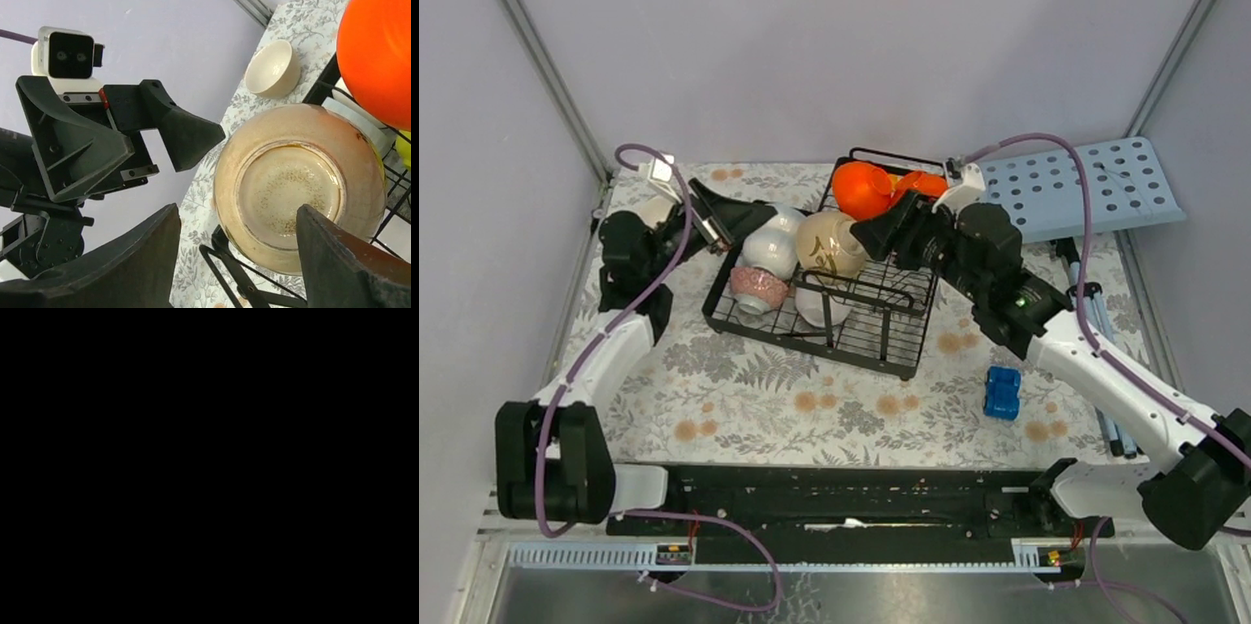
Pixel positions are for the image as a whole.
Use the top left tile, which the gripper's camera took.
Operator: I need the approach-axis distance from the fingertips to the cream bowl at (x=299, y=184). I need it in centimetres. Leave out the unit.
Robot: 3
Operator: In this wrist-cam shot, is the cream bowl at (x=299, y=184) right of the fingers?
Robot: Yes
